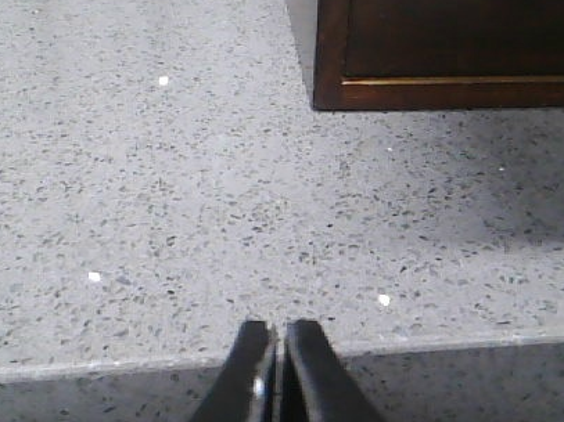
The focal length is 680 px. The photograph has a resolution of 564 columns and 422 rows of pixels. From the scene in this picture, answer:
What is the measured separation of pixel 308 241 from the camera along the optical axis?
0.715ft

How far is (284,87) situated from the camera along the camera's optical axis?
0.979 feet

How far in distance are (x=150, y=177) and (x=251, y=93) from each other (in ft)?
0.237

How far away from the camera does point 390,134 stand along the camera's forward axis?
0.885ft

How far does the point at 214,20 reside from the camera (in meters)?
0.356

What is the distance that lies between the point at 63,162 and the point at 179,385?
0.347 ft

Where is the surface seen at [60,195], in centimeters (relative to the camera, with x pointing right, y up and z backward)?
(-7.6, 0.5, -23.4)

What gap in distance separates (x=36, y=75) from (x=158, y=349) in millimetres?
170

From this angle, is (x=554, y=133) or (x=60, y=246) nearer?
(x=60, y=246)

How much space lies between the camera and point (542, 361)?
19.3cm

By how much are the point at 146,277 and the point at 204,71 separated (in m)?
0.134

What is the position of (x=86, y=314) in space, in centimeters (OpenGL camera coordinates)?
(-5.4, -2.9, -19.2)

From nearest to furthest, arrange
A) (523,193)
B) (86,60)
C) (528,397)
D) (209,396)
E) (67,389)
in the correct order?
(209,396), (67,389), (528,397), (523,193), (86,60)

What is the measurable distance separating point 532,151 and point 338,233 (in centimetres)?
9.3

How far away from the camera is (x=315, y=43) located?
0.262 meters

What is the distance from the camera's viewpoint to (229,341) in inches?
7.34

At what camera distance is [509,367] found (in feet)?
0.633

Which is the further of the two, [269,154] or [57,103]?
[57,103]

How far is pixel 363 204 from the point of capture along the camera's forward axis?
23.4 centimetres

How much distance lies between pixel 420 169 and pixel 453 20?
6.1 cm

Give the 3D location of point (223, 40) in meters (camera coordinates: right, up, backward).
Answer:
(-0.029, 0.085, -0.336)

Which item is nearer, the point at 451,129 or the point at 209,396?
the point at 209,396

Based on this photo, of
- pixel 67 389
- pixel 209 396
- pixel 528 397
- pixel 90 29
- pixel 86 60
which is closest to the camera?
pixel 209 396
